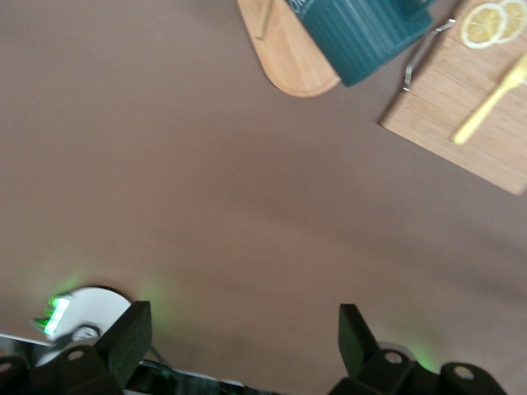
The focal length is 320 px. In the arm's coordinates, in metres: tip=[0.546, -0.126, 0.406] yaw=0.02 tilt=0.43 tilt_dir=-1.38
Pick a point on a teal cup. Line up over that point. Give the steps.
Teal cup: pixel (359, 34)
Spot straight below the gripper: (238, 116)
Gap right in the image ≈ 0.092 m
Gap up in the image ≈ 0.125 m
Image right, in the arm's axes = (cos(yaw), sin(yaw)) = (cos(0.02), sin(0.02)) = (1.000, 0.020)
Image up, in the arm's axes = (-sin(yaw), cos(yaw)) = (-0.020, 1.000)
Move = gap right * image right + gap up * image up = 0.092 * (1.000, 0.020) + 0.125 * (-0.020, 1.000) = (0.089, 0.127) m
Target = tip + move = (0.546, -0.126) + (0.089, 0.127) = (0.635, 0.001) m
Length of the move = sqrt(0.089^2 + 0.127^2) = 0.155 m
Lined up already (within 0.02 m)? 0.155 >= 0.02, so no
